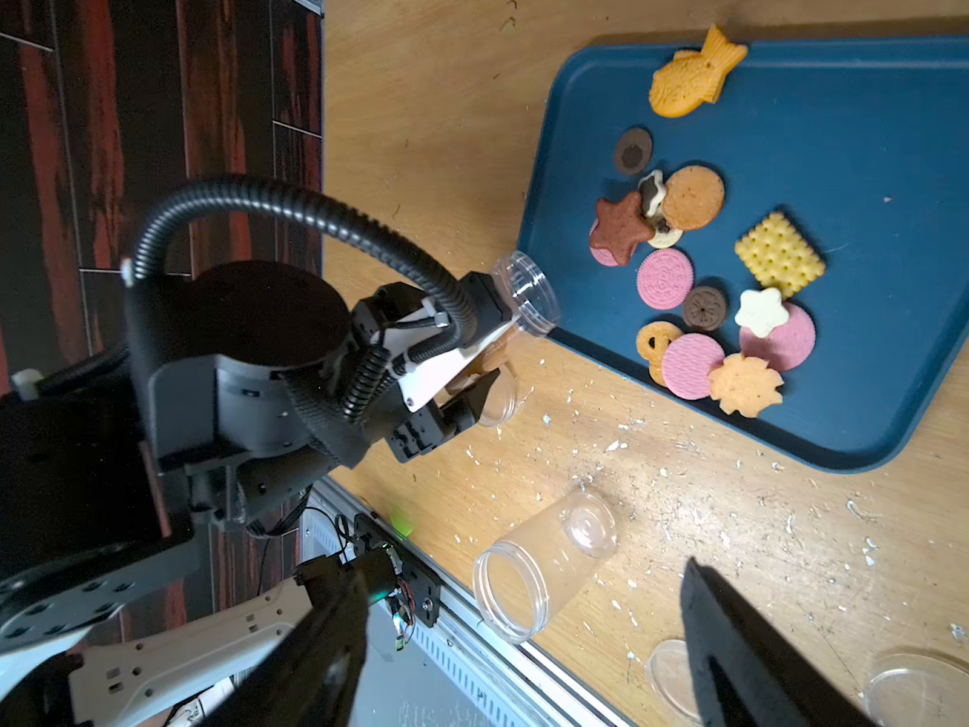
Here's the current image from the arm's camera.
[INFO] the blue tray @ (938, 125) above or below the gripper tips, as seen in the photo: above
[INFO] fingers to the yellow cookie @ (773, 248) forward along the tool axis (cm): 20
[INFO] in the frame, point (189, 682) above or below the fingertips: below
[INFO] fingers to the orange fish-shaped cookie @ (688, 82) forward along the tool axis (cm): 26
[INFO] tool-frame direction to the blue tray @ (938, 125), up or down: up
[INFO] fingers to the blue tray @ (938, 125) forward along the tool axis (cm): 18
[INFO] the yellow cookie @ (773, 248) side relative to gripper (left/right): right
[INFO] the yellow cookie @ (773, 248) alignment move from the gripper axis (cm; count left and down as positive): (-16, -3)
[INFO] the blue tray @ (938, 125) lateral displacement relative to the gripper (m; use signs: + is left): -0.22
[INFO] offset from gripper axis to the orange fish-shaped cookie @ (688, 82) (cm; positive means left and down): (-11, -12)
